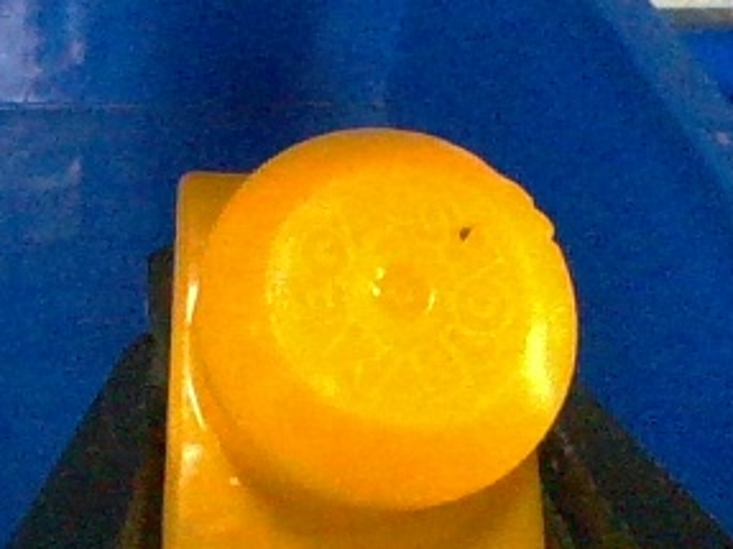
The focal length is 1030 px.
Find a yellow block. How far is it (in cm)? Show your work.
Pixel: (376, 325)
Endpoints: (167, 432), (545, 432)
Span in the image = 545 - 167 = 378 px
True span ≈ 2.7 cm
Distance from the camera = focal length * true span / span in the image = 1030 * 2.7 / 378 = 7.4 cm
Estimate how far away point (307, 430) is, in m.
0.068
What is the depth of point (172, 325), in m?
0.079
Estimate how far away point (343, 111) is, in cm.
53.3
